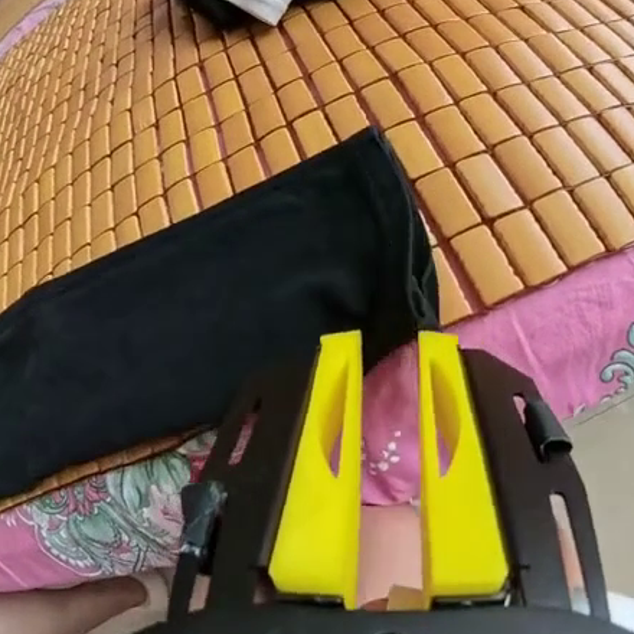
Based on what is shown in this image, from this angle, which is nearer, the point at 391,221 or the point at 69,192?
the point at 391,221

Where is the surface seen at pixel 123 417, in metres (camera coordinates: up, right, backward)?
(-0.057, -0.118, -0.227)

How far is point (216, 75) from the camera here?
294 millimetres

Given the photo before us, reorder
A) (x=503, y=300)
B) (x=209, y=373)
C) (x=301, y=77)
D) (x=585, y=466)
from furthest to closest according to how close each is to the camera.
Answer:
1. (x=585, y=466)
2. (x=301, y=77)
3. (x=209, y=373)
4. (x=503, y=300)

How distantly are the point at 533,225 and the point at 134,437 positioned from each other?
0.250 m

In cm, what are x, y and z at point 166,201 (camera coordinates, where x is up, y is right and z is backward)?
(8.0, -10.7, -27.1)

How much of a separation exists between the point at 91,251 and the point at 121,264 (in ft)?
0.187

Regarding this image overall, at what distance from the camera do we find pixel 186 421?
0.214m

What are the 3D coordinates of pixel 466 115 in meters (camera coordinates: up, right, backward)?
(0.120, 0.083, -0.210)

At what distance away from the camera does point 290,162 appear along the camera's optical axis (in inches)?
9.54

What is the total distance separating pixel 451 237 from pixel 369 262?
44 mm

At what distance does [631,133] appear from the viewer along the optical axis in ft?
0.566

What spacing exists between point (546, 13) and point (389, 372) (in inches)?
11.16

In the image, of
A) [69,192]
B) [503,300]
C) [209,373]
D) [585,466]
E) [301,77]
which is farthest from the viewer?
[585,466]

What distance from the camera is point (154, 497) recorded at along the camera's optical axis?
0.224 metres

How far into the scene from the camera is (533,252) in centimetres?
17.5

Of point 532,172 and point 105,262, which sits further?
point 105,262

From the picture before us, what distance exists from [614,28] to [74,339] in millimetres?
436

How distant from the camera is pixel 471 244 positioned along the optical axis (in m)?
0.188

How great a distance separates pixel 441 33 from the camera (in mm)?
235

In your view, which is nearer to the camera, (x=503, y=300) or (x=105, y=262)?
(x=503, y=300)

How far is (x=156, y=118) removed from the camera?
0.305 metres

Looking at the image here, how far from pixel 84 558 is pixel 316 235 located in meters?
0.292
